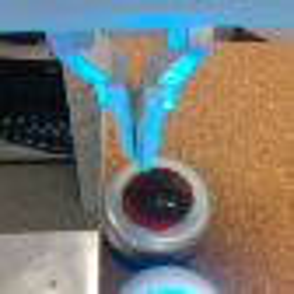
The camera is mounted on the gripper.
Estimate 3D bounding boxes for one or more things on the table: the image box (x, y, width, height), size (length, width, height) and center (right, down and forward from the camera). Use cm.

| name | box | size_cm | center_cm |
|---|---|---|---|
| silver round jar | [102, 158, 108, 104] | [6.4, 6.4, 4.0] | [0.4, 4.3, 23.5] |

